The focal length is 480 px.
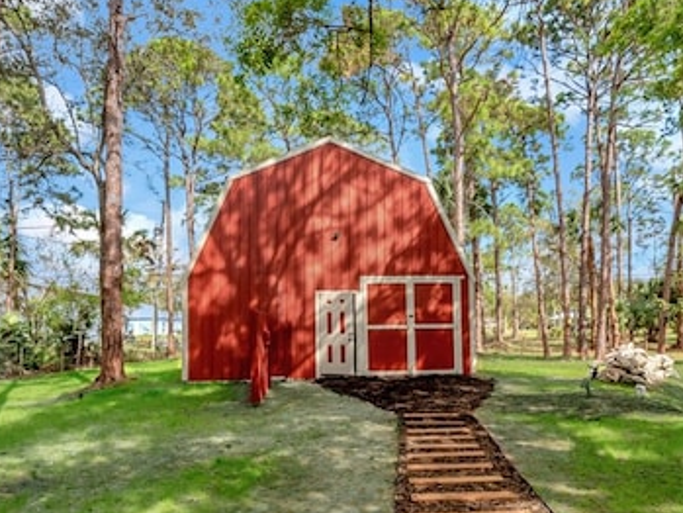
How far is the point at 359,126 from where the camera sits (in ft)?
69.0

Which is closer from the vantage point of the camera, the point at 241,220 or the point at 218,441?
the point at 218,441

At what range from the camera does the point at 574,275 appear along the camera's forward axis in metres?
39.1

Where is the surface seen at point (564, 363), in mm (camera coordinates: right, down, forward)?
(6753, 3287, 14025)

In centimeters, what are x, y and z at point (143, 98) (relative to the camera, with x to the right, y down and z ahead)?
(-784, -610, 2008)

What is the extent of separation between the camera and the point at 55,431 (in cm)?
567

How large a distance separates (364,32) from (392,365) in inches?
257

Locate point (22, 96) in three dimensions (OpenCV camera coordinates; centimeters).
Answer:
(-1060, -516, 1689)

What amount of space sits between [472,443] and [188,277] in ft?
22.3

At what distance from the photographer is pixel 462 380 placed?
913 centimetres

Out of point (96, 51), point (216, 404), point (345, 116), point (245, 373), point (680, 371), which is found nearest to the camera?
point (216, 404)

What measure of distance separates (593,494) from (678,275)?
22079 mm

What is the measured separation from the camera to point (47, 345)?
1449 cm

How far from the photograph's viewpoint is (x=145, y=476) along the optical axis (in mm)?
4046

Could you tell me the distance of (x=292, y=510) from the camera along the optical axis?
11.1 ft

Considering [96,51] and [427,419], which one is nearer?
[427,419]

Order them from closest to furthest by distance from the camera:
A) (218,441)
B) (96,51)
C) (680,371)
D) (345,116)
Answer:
(218,441) → (680,371) → (96,51) → (345,116)

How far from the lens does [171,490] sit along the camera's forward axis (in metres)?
3.71

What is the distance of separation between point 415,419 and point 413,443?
978 millimetres

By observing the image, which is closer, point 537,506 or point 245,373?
point 537,506

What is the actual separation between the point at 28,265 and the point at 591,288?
2223cm

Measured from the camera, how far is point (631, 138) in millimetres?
21165

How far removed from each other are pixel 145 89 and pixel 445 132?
12422 millimetres
